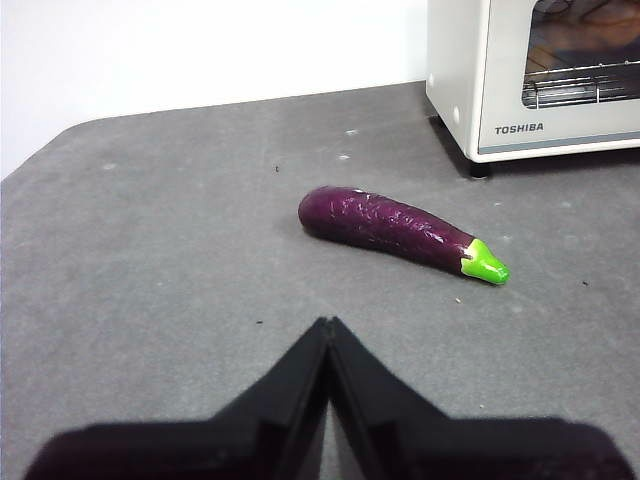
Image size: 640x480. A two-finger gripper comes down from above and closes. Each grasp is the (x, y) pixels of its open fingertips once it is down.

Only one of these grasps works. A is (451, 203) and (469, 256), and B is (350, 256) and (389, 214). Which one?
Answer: B

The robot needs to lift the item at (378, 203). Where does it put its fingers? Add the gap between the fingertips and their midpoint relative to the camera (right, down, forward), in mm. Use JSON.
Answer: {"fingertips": [[379, 272], [472, 232]], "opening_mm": 85, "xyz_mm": [74, 8, 336]}

